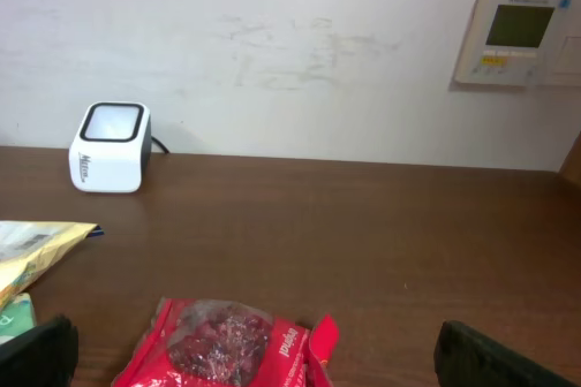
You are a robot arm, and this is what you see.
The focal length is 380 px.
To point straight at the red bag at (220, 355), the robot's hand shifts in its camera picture down.
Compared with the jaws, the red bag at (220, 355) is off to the left.
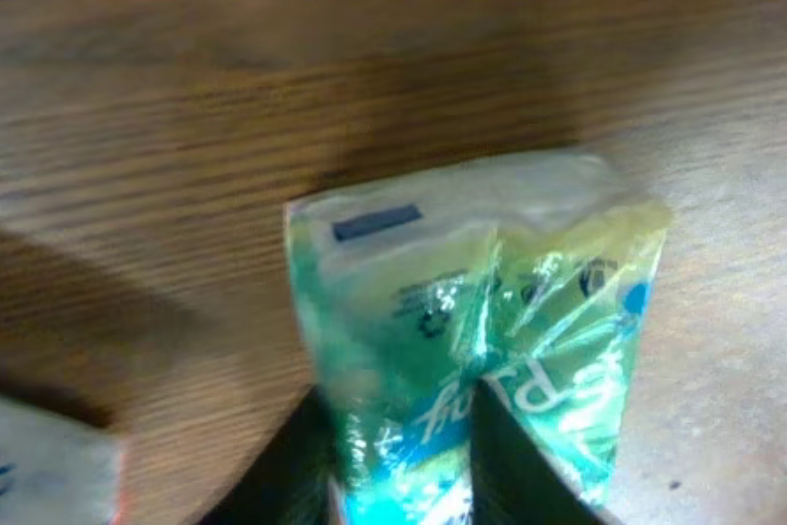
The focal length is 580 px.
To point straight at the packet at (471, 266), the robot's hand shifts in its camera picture up.
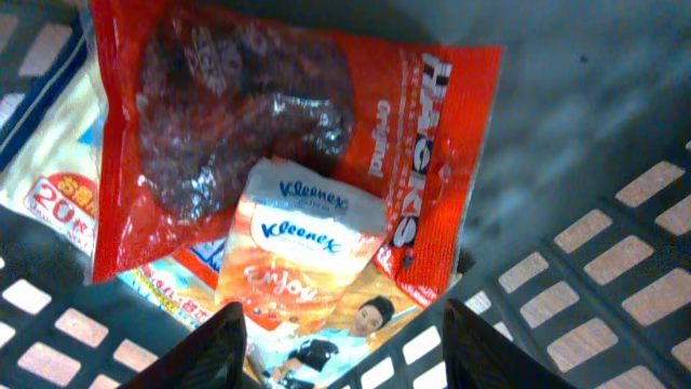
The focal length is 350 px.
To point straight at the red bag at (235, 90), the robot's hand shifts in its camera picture up.
